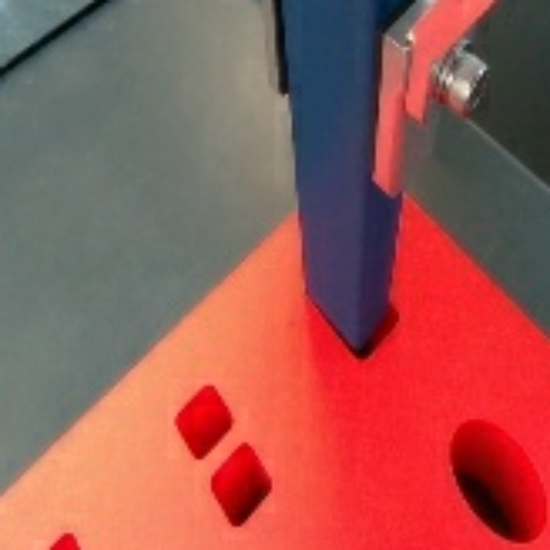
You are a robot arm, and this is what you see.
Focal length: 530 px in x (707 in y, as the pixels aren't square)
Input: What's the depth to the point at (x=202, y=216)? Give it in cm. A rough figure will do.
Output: roughly 32 cm
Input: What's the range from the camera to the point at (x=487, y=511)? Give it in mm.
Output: roughly 222 mm
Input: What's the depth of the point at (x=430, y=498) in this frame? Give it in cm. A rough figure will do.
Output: roughly 19 cm
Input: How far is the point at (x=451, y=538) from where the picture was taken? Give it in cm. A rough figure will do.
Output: roughly 18 cm
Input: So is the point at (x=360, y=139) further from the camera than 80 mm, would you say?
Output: yes
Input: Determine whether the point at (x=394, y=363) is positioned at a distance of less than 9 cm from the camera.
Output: no
